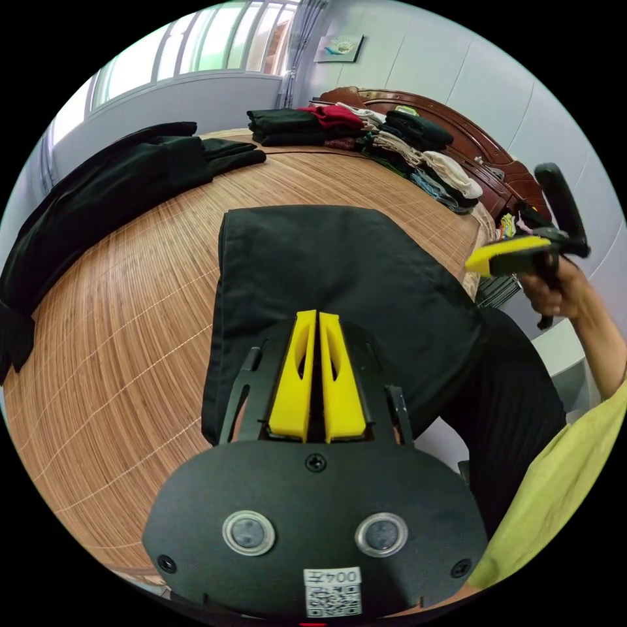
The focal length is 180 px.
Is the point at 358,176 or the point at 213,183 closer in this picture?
the point at 213,183

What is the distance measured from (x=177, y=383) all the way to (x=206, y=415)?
0.191ft

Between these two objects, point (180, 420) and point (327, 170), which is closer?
point (180, 420)

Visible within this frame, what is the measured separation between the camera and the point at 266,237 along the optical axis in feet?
0.749

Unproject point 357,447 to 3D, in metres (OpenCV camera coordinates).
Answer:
(0.014, 0.041, 0.050)

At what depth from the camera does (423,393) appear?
0.173 metres

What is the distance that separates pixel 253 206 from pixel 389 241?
29.2 centimetres

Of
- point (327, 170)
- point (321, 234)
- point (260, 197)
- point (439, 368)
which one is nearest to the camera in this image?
point (439, 368)

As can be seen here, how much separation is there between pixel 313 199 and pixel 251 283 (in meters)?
0.344

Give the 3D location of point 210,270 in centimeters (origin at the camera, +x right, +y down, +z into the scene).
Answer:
(-15.4, -7.2, 24.3)

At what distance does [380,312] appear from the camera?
21.4cm

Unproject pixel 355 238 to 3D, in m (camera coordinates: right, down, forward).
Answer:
(0.064, -0.128, 0.271)

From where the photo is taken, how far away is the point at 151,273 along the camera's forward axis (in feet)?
0.725

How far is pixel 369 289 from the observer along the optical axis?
22.8 cm

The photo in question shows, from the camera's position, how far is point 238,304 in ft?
0.621

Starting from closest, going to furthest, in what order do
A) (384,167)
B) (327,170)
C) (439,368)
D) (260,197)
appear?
(439,368)
(260,197)
(327,170)
(384,167)

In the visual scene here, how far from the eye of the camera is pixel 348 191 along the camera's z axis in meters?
0.493

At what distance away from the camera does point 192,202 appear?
0.332m

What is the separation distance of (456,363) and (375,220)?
10.88 inches

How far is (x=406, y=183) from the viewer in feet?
2.575

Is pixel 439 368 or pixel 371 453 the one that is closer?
pixel 371 453

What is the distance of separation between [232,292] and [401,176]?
1.286 meters

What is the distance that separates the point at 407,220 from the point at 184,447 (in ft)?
2.267
